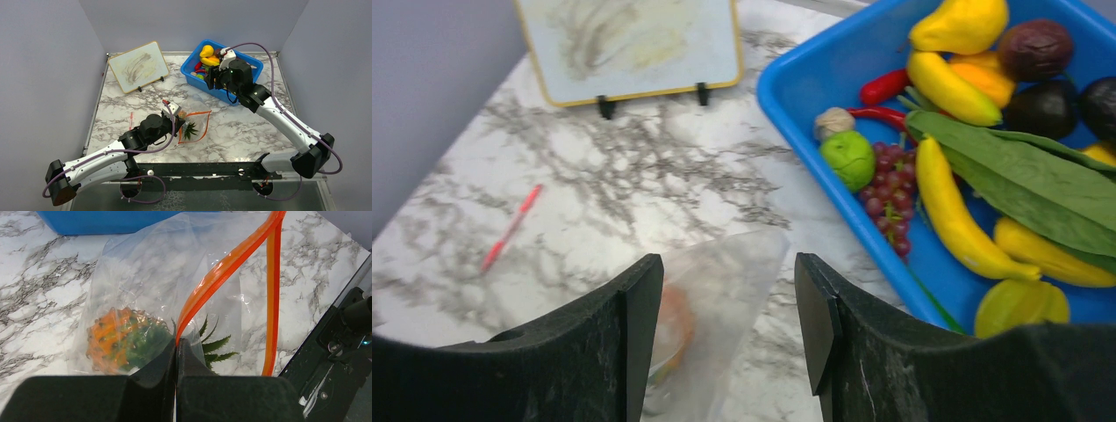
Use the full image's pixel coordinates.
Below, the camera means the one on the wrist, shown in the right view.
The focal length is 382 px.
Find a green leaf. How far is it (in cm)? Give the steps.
Pixel: (1025, 168)
Endpoints: (1002, 213), (1037, 136)
Span in pixels = sqrt((1037 - 1002)**2 + (213 - 136)**2) = 85 px
Actual span ~ 7.3 cm
Distance = focal length * actual span / span in pixels = 382 * 7.3 / 85 = 32.8 cm
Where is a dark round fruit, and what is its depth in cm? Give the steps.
Pixel: (1033, 48)
Endpoints: (1025, 22), (1047, 79)
Span in pixels = sqrt((1047 - 1025)**2 + (79 - 22)**2) = 61 px
Actual span ~ 5.9 cm
Distance = focal length * actual span / span in pixels = 382 * 5.9 / 61 = 36.9 cm
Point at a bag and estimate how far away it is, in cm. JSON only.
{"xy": [723, 281], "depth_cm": 45.0}
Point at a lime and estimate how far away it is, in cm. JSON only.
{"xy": [851, 158], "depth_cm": 40.3}
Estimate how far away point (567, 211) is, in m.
0.520
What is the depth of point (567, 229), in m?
0.510
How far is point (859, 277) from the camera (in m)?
0.425
